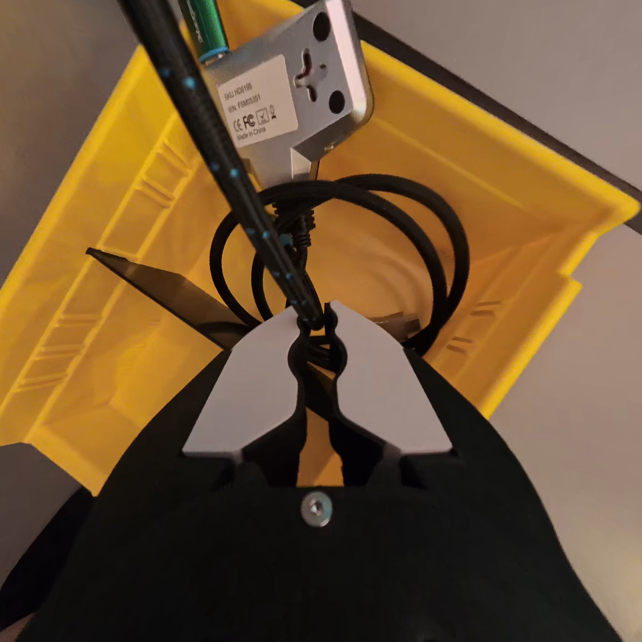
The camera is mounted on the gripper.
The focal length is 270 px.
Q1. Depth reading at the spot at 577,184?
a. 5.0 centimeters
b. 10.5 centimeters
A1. b

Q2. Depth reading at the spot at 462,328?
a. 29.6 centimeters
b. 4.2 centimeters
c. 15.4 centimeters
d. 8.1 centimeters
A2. c

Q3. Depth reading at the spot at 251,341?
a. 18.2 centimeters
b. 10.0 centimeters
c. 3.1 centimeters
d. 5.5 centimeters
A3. b

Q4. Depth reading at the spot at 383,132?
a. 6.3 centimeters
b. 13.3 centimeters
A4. b

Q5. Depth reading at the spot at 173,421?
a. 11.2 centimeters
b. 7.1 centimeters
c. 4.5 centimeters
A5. b

